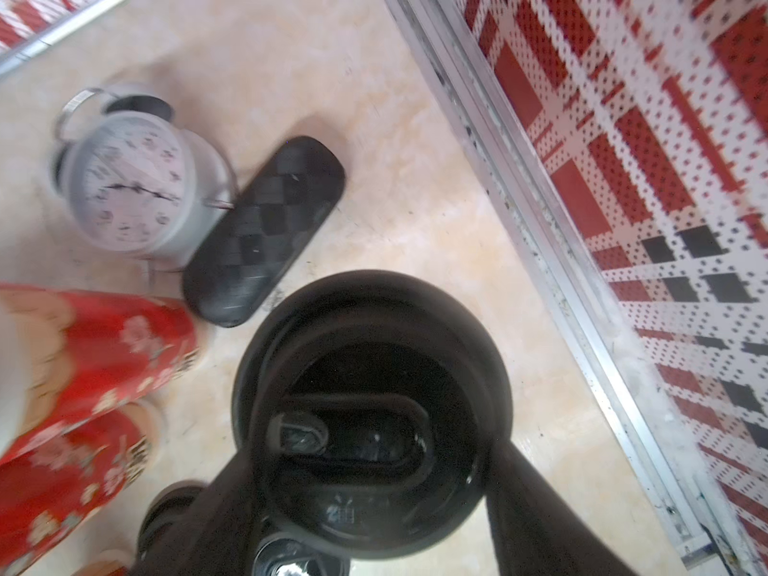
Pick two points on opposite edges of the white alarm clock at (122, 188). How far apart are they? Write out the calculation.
Physical size ≈ 10.3 cm
Edges: (84, 237), (173, 124)
Size in pixels = √((173 - 84)² + (237 - 124)²) = 144 px
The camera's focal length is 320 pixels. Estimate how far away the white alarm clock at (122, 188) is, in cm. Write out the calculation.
Distance = focal length · physical size / size in pixels = 320 · 10.3 / 144 = 22.9 cm
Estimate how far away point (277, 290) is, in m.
0.280
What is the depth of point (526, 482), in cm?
7.8
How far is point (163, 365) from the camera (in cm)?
21.6
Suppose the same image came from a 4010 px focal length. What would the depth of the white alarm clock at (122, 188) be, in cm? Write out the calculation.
Distance = focal length · physical size / size in pixels = 4010 · 10.3 / 144 = 286.8 cm
